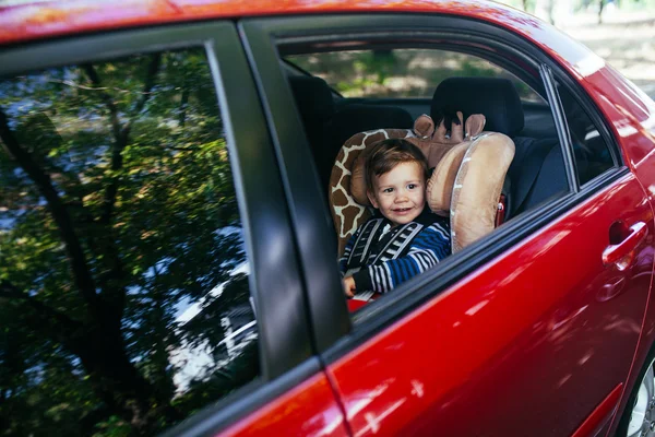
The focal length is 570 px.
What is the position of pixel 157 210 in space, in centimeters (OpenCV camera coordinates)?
(-31, -1, 105)

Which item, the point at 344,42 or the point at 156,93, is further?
the point at 344,42

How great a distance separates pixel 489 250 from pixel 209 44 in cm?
80

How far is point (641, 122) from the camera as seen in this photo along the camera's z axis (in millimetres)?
2012

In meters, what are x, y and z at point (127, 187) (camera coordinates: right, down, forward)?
(-0.36, -0.06, 1.02)

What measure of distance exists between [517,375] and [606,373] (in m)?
0.54

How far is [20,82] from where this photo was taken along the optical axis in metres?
0.88

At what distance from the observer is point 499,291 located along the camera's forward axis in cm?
128

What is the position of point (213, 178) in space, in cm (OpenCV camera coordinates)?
(-21, -7, 105)

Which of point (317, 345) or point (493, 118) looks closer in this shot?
point (317, 345)

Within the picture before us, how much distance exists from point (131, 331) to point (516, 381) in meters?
0.84

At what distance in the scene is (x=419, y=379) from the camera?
107cm

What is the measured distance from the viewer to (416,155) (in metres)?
2.24

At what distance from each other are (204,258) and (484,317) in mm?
601

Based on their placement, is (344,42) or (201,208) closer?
(201,208)

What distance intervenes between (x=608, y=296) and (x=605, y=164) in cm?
50

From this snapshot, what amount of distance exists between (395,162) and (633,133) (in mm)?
816

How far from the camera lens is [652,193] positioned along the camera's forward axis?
1857mm

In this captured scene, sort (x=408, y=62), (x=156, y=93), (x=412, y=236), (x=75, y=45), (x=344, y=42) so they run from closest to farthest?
(x=75, y=45), (x=156, y=93), (x=344, y=42), (x=412, y=236), (x=408, y=62)

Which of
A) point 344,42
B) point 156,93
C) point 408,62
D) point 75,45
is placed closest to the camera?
point 75,45

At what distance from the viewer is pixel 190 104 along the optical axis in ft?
3.45

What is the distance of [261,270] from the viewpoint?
0.97 m

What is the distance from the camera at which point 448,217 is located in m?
2.20
